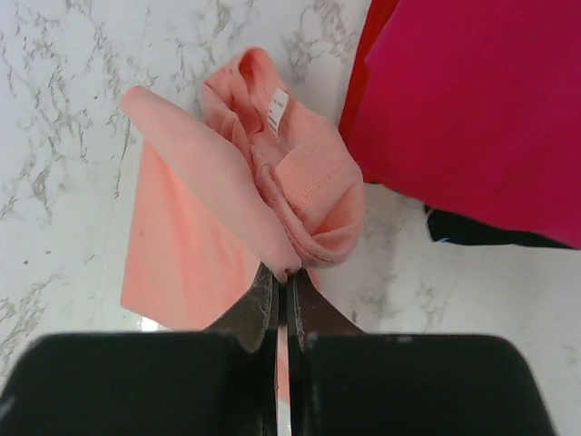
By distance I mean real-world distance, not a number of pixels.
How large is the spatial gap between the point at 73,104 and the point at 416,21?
305mm

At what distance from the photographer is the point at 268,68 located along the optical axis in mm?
249

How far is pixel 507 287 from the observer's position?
1.076 feet

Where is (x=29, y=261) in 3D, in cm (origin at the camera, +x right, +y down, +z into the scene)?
(-24.2, 3.9, 32.7)

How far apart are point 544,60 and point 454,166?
0.082 meters

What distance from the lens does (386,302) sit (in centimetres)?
32.7

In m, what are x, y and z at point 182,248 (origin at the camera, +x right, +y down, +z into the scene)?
(-0.090, 0.025, 0.299)

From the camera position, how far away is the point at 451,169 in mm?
223

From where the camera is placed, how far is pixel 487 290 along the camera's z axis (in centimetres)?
32.8

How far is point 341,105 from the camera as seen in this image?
33.2 cm

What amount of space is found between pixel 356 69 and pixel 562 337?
312 mm

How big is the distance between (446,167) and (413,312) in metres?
0.158

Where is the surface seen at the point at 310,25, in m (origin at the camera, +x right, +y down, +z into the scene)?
(0.021, -0.183, 0.335)

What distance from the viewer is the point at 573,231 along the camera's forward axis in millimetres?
218

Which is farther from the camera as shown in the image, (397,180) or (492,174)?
(397,180)

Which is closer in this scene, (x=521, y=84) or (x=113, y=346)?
(x=113, y=346)

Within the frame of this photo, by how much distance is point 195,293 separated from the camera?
29.6 centimetres

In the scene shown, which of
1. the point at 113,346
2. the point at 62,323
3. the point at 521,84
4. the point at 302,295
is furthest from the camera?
the point at 62,323

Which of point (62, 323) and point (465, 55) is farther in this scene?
point (62, 323)

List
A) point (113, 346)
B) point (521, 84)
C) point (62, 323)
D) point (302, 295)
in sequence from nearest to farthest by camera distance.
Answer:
point (113, 346)
point (302, 295)
point (521, 84)
point (62, 323)

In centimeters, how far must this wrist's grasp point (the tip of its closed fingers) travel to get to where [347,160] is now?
5.9

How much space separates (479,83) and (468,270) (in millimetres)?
181

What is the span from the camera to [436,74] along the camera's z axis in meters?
0.215

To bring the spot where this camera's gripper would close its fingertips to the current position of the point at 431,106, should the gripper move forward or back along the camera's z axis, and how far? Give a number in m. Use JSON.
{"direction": "forward", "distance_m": 0.069}

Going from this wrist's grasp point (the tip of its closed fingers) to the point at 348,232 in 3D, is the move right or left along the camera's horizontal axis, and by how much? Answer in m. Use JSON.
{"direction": "right", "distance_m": 0.027}

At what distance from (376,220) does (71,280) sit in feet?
0.947

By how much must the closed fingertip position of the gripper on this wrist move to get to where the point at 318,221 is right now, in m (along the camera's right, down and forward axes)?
(0.015, -0.020, 0.006)
